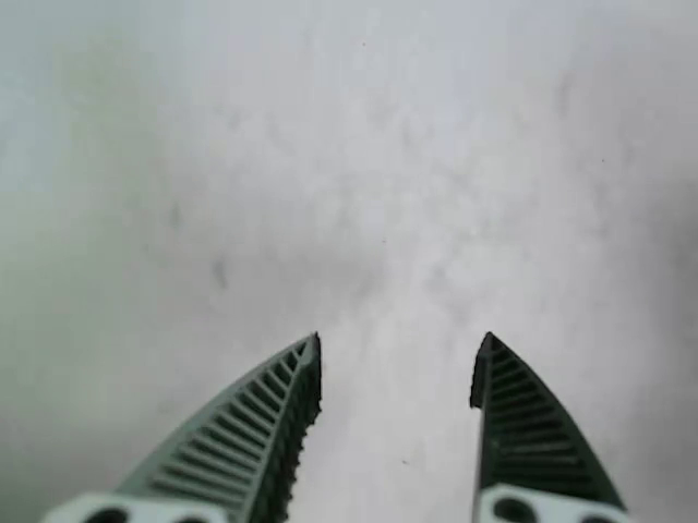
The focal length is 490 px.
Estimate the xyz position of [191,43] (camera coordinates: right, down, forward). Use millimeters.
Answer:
(-48, -71, 166)

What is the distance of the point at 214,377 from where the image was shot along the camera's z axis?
158 mm

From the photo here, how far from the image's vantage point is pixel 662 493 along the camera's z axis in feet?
0.483

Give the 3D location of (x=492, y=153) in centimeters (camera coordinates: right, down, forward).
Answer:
(4.9, -3.2, 15.7)

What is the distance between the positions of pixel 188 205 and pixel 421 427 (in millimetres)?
102

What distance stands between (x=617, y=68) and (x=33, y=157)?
19.1cm

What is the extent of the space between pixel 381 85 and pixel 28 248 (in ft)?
0.418

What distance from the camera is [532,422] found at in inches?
3.64

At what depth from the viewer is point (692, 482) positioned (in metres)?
0.147

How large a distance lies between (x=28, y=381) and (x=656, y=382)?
19.6 cm

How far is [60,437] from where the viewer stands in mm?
158

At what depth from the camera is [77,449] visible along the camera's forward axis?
0.517 ft

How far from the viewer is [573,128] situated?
155 millimetres

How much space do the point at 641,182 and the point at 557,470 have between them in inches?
4.27

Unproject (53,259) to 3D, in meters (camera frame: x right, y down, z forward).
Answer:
(-0.093, 0.001, 0.164)

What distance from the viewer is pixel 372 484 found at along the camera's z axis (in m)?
0.152

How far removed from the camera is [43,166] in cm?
16.6

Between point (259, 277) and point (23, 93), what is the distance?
0.335ft
